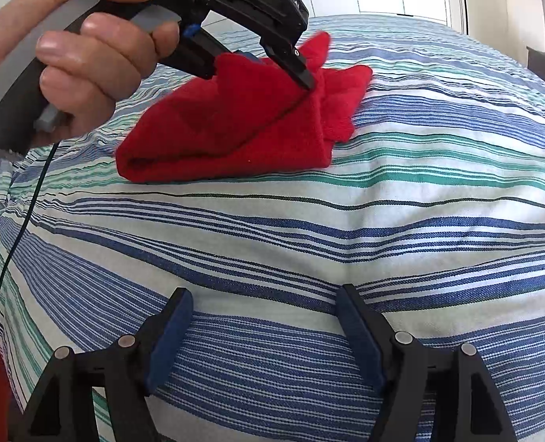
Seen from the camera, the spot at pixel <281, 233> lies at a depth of 117 mm.
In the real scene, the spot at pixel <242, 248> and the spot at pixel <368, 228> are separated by 60 mm, point to point.
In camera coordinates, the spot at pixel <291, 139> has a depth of 147 mm.
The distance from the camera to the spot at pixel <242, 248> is 117 mm.
